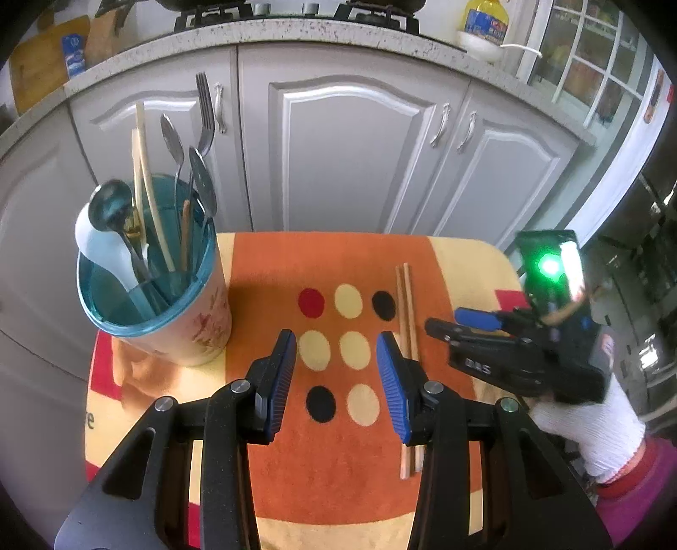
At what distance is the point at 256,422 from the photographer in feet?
0.223

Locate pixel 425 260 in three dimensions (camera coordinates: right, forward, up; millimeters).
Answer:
(120, 331, 22)

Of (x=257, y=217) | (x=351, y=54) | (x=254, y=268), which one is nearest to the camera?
(x=254, y=268)

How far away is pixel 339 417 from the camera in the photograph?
21.4cm

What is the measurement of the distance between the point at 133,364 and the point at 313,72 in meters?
0.513

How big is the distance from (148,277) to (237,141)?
41.5cm

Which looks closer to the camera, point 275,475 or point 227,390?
point 227,390

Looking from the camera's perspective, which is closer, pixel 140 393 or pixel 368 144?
pixel 140 393

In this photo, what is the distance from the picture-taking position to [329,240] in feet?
1.083

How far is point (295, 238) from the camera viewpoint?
1.064 ft

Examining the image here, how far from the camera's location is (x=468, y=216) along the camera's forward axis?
69.4 cm

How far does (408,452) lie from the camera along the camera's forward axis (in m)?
0.194

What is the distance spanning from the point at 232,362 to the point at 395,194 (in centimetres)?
54.7

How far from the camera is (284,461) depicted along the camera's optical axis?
0.602ft

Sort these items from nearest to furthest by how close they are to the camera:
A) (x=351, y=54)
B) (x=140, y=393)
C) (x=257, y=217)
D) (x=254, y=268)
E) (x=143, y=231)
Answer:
(x=143, y=231) → (x=140, y=393) → (x=254, y=268) → (x=351, y=54) → (x=257, y=217)

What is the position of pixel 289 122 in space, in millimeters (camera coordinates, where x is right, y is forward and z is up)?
(-90, 443, 302)

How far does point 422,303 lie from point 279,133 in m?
0.420

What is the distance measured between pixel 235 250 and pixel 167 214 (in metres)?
0.126

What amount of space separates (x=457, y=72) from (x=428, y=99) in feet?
0.293

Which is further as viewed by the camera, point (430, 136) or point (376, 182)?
point (376, 182)

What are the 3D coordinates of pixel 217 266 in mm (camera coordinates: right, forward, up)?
(-82, 170, 7)

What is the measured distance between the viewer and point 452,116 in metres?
0.431

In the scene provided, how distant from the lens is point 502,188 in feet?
1.952
